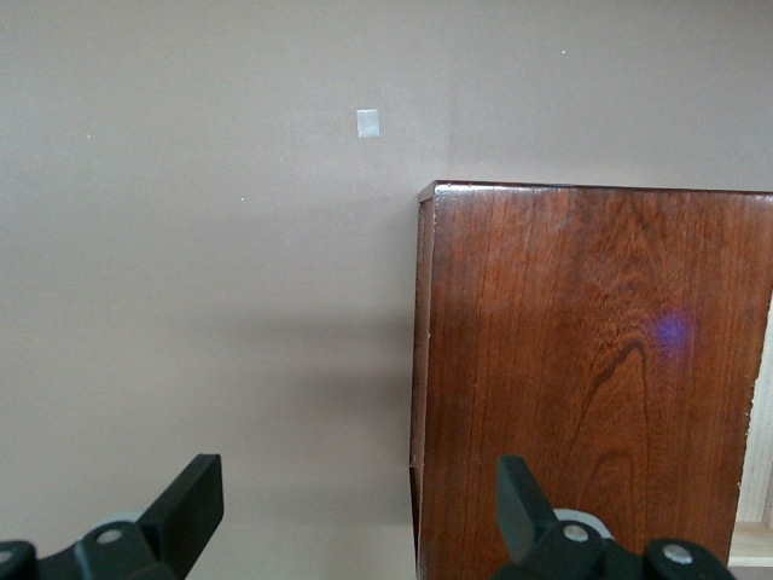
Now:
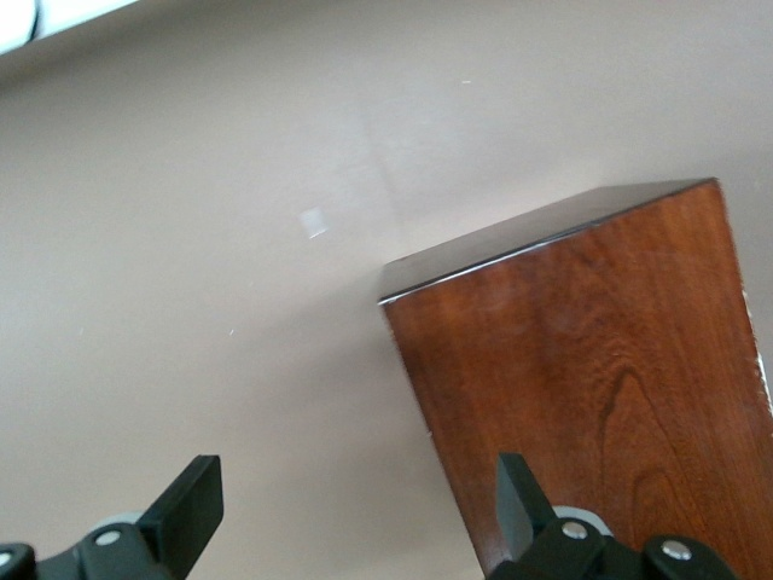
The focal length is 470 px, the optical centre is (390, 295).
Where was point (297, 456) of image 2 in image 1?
[256, 349]
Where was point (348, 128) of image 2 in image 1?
[437, 48]
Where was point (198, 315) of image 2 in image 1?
[215, 169]
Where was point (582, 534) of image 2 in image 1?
on the gripper
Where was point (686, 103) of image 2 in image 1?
[748, 157]
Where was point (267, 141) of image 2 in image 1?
[355, 27]
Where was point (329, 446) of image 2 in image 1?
[291, 351]
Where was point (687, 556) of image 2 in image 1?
on the gripper
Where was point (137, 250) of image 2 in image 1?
[181, 79]
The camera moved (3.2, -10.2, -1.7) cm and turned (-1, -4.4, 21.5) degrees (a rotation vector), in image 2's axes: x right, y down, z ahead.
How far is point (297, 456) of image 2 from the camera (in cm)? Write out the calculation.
In image 1: (256, 349)
Lens distortion: small
With the camera's turn undone = (256, 349) rotated by (1, 4.4, -21.5) degrees = (321, 378)
Shift in y = 378 - 456 = -78 px
Pixels from centre = 378 - 295 = 83 px
Depth = (focal length * move down - pixels from centre * move ahead) / shift = (470 * (-10.2) - 83 * (-1.7)) / (-78) = (-4794 - (-141.1)) / (-78) = -4652.9 / (-78) = 59.7 cm
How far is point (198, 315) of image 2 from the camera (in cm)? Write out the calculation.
In image 1: (215, 169)
Lens distortion: small
With the camera's turn undone = (215, 169) rotated by (1, 4.4, -21.5) degrees = (219, 229)
Shift in y = 229 - 315 = -86 px
Pixels from centre = 229 - 295 = -66 px
Depth = (focal length * move down - pixels from centre * move ahead) / shift = (470 * (-10.2) - (-66) * (-1.7)) / (-86) = (-4794 - 112.2) / (-86) = -4906.2 / (-86) = 57.0 cm
